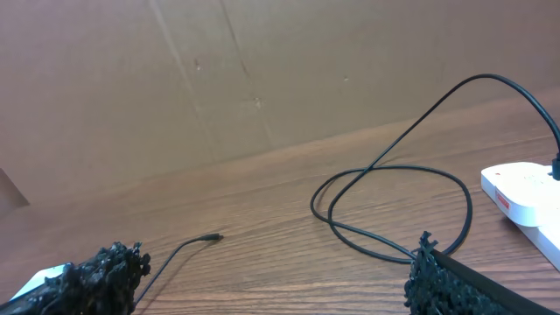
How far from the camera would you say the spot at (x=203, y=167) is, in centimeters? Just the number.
69.9
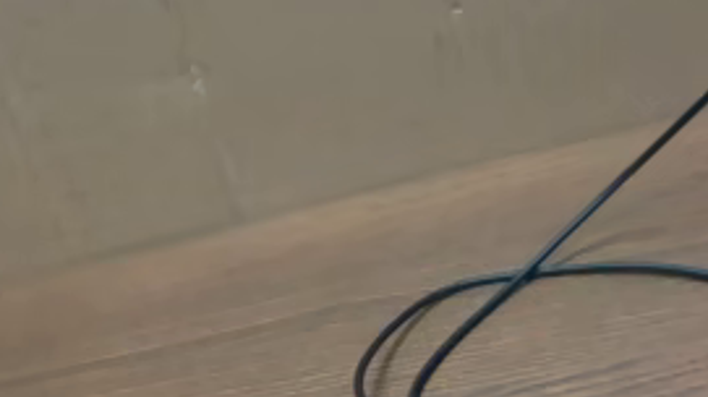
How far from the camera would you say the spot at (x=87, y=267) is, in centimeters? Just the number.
66.4
